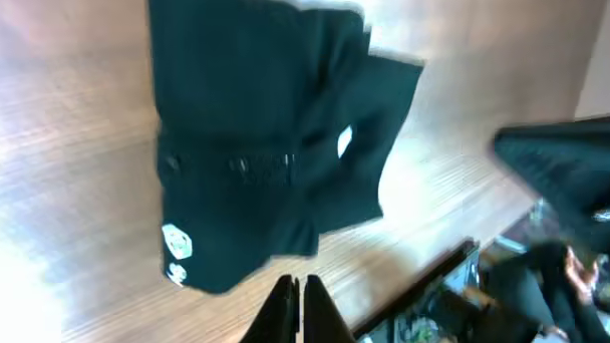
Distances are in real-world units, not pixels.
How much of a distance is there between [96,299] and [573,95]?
0.860m

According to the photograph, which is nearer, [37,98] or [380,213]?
[37,98]

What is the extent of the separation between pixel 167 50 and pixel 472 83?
38.7 cm

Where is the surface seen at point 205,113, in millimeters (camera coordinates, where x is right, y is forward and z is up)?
(-66, 215, 38)

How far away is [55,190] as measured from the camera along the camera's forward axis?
0.201 meters

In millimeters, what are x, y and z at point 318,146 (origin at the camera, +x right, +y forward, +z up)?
(11, 272, 20)

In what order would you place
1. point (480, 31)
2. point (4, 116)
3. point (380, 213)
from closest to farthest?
point (4, 116), point (380, 213), point (480, 31)

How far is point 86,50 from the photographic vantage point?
0.623 ft

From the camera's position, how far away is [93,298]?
234mm

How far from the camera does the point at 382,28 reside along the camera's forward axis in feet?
1.030

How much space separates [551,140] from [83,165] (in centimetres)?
27.2

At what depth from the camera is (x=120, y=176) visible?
0.220 meters

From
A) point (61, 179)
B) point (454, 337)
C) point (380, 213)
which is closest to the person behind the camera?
point (61, 179)

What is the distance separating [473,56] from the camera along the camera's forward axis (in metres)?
0.414

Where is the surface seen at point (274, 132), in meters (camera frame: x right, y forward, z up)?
(-0.022, 0.238, 0.028)

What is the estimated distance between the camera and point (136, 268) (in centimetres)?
24.6

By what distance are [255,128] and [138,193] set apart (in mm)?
95

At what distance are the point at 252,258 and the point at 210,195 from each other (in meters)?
0.059

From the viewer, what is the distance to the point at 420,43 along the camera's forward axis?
351mm

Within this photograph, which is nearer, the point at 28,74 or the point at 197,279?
the point at 28,74

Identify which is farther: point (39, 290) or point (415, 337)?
point (415, 337)

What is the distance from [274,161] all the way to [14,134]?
155 millimetres

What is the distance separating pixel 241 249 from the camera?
0.233 metres
